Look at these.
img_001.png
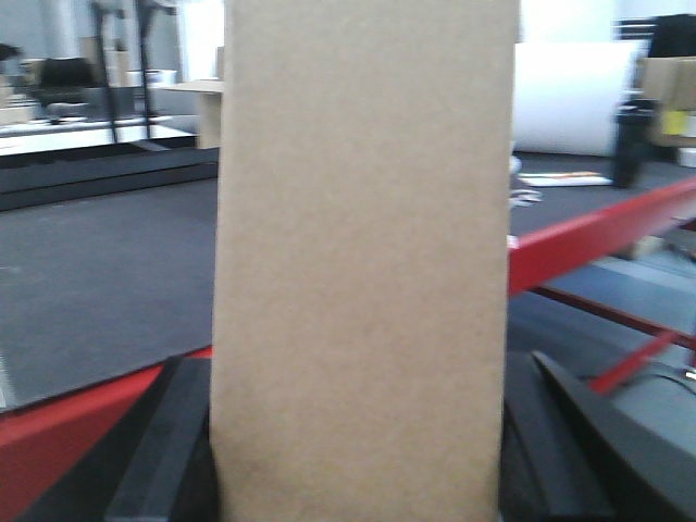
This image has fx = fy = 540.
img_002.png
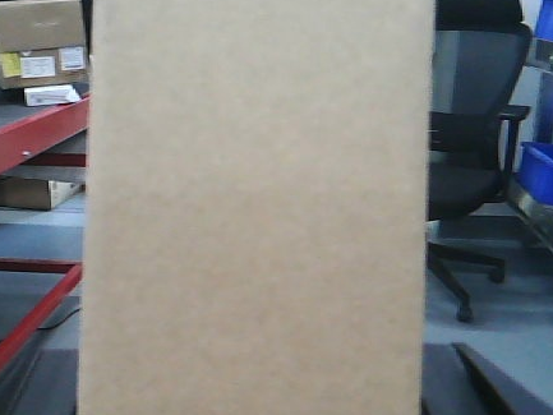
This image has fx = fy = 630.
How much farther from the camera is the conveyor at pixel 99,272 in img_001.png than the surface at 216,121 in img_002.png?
31 inches
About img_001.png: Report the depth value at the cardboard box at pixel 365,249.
4 inches
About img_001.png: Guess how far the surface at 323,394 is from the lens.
4 inches
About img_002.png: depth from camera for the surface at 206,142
3 inches
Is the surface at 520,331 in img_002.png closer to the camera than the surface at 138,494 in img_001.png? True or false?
false
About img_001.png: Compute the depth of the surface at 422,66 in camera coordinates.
4 inches
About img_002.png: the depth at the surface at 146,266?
3 inches
